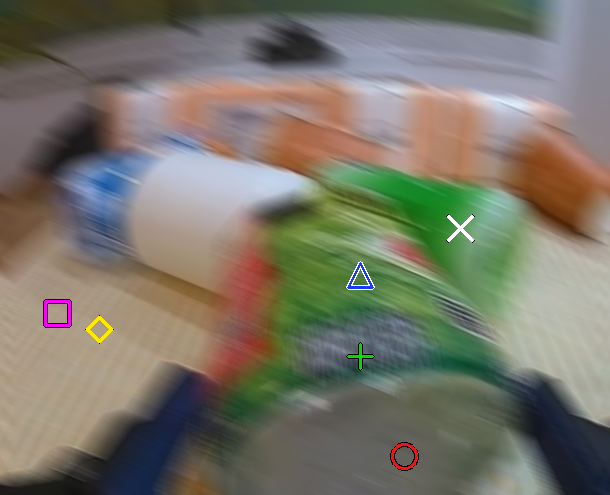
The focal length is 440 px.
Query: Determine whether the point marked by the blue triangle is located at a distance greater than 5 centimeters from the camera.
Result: yes
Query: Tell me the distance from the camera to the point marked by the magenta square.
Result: ~22.9 centimeters
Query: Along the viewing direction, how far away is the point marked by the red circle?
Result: ~8.9 centimeters
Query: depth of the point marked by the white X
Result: ~19.3 centimeters
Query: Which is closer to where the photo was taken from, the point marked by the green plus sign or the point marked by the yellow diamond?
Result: the point marked by the green plus sign
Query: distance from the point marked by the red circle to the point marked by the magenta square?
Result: ~22.1 centimeters
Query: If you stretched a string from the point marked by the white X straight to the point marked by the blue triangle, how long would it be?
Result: ~10.6 centimeters
